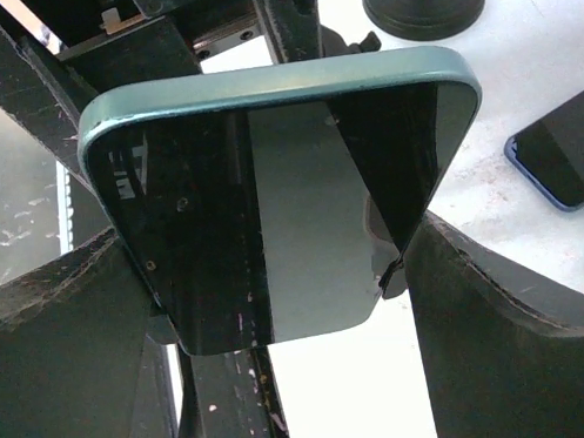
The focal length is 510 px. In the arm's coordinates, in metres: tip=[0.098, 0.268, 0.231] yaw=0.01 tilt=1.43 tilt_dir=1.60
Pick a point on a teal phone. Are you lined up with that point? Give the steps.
Teal phone: at (239, 161)
Spot straight below the gripper: (335, 354)
Offset right in the picture ≈ 0.003 m
Offset up in the picture ≈ -0.017 m (as if seen from straight overhead; perspective puts the point's pixel above the landing spot)
Picture right, in the arm's axes = (cos(yaw), sin(yaw)) = (cos(0.01), sin(0.01)) = (1.000, 0.010)
Picture up, in the arm's axes = (-sin(yaw), cos(yaw)) = (-0.010, 1.000)
Move = offset right · picture right + offset up · picture up = 0.003 · (1.000, 0.010) + (-0.017) · (-0.010, 1.000) = (0.003, -0.017) m
New position = tip + move = (0.098, 0.268) + (0.003, -0.017) = (0.101, 0.251) m
Length of the move = √(0.003² + (-0.017)²) = 0.017 m
Lined up (within 0.02 m)? 0.017 < 0.02, so yes
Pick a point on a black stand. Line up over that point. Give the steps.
Black stand: at (422, 6)
Spot straight below the gripper: (335, 354)
Offset right in the picture ≈ 0.098 m
Offset up in the picture ≈ 0.291 m
Picture right, in the arm's axes = (cos(yaw), sin(yaw)) = (cos(0.01), sin(0.01)) = (1.000, 0.010)
Picture up, in the arm's axes = (-sin(yaw), cos(yaw)) = (-0.010, 1.000)
Move = offset right · picture right + offset up · picture up = 0.098 · (1.000, 0.010) + 0.291 · (-0.010, 1.000) = (0.095, 0.292) m
New position = tip + move = (0.098, 0.268) + (0.095, 0.292) = (0.193, 0.560) m
Length of the move = √(0.095² + 0.292²) = 0.307 m
Already lined up (within 0.02 m)? 0.307 ≥ 0.02, so no
